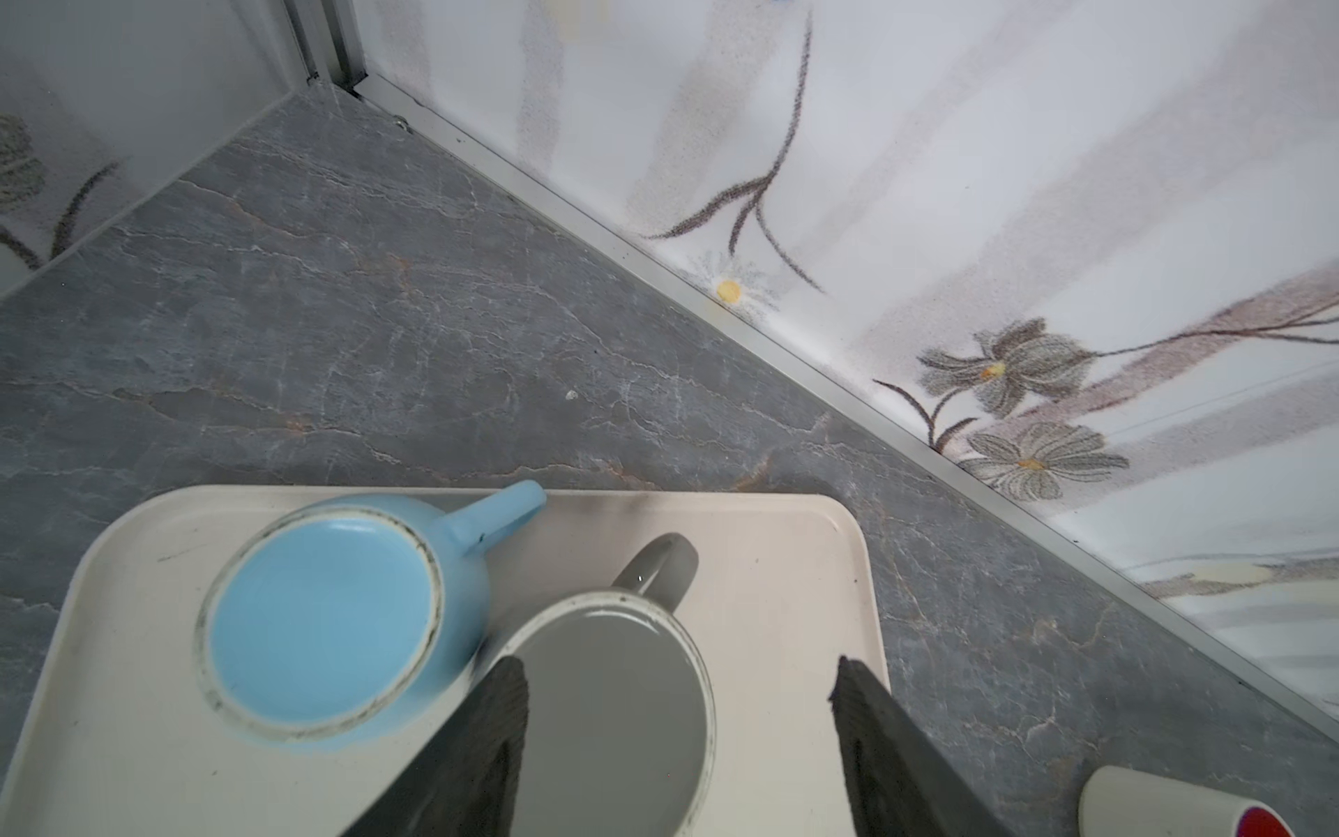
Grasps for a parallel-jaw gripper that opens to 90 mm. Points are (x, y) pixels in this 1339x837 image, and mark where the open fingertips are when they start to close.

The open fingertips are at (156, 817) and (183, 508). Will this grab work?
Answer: No

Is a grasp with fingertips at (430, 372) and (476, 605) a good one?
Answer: No

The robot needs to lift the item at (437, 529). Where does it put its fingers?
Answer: [[403, 469], [457, 732]]

